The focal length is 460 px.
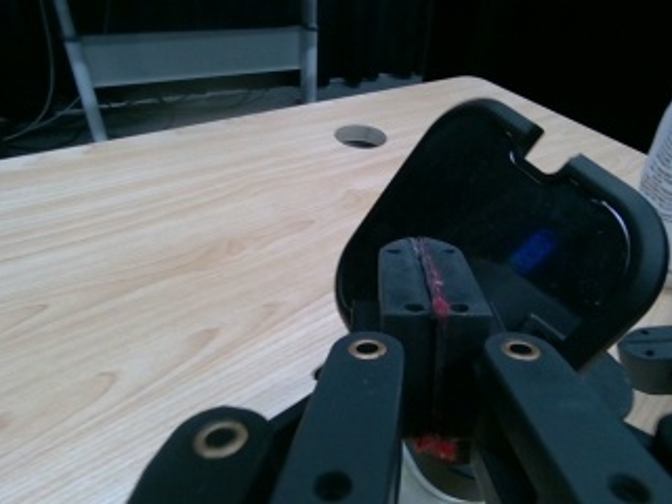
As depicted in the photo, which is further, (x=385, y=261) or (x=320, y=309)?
(x=320, y=309)

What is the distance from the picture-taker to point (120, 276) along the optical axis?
27.4 centimetres

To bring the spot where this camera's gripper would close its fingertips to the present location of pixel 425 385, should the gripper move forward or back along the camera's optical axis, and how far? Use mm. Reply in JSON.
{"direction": "back", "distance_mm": 32}

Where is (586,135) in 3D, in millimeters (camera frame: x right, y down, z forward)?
(271, -126, 471)

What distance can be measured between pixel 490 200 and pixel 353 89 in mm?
1862

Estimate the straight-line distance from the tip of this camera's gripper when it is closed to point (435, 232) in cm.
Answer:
2.1

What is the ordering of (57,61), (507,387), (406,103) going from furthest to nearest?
(57,61) > (406,103) > (507,387)

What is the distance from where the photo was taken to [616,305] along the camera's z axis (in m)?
0.08

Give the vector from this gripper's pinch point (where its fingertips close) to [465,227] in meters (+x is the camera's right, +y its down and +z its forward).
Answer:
(0.015, -0.014, 0.005)

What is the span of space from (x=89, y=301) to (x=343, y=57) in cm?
165.4

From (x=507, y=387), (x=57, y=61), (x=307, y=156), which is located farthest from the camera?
(x=57, y=61)

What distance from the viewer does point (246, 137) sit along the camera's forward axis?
1.359 feet

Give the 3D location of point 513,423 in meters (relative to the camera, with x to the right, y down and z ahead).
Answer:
(0.024, 0.023, 0.060)

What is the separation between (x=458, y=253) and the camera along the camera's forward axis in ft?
0.33

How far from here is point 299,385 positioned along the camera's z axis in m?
0.22

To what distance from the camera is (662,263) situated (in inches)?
3.17

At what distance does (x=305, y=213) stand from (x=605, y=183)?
254mm

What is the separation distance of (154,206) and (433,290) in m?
0.28

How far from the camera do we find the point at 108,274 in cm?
27.4

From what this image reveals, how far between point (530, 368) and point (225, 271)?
235 mm

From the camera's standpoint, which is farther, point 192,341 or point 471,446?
point 192,341

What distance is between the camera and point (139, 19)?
1381mm

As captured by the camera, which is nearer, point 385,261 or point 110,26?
point 385,261

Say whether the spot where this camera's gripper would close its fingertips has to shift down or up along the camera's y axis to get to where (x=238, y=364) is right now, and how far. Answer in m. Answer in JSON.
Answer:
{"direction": "down", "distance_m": 0.048}

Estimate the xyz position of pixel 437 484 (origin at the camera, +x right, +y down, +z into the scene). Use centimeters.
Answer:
(2.3, 5.3, 10.1)

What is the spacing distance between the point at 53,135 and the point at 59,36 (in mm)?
320

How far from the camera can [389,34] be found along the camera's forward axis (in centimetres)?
167.4
